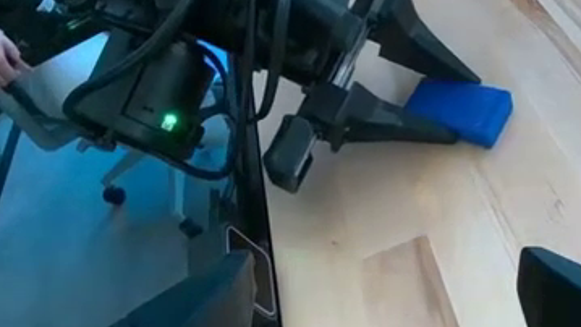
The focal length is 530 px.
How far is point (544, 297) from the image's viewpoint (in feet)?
0.293

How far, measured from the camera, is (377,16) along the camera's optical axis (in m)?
0.330

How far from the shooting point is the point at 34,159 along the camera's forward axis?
224.0 cm

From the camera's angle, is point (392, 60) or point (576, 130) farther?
point (392, 60)

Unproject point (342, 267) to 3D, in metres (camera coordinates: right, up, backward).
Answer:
(0.031, -0.061, -0.304)

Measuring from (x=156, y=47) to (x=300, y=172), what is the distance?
0.331ft

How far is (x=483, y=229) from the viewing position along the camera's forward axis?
0.277 meters

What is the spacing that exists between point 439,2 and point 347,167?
0.165m

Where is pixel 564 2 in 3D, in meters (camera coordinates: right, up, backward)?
(0.191, 0.113, -0.350)

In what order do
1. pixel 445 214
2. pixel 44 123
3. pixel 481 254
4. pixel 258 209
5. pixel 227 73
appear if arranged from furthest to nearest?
pixel 44 123 > pixel 227 73 > pixel 258 209 > pixel 445 214 > pixel 481 254

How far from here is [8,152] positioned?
236.3 cm

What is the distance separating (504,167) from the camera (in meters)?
0.293

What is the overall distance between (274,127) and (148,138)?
13.8cm

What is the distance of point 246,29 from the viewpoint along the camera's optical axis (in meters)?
0.296

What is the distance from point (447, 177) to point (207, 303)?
0.252 m

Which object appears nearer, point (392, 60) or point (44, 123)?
point (392, 60)

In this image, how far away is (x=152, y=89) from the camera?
0.285 metres

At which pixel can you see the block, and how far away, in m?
(465, 110), 0.315 m
